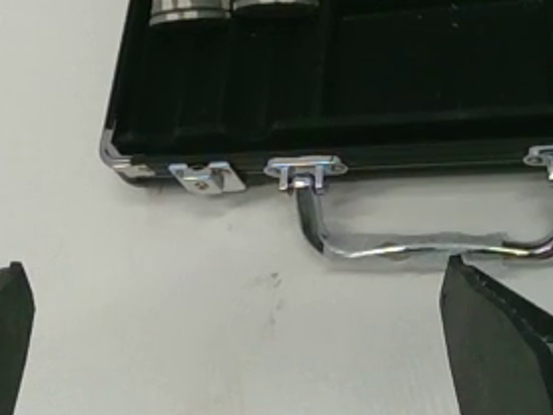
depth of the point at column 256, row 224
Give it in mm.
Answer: I'd say 355 millimeters.
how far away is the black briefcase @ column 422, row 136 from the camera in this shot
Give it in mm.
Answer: Close to 308 millimeters.
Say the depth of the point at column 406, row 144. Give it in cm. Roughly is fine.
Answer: The depth is 31 centimeters.
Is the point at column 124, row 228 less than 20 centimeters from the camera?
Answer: nope
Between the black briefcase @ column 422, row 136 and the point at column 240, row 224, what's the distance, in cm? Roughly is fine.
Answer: Around 10 centimeters.
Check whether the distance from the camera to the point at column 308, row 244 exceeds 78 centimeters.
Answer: nope
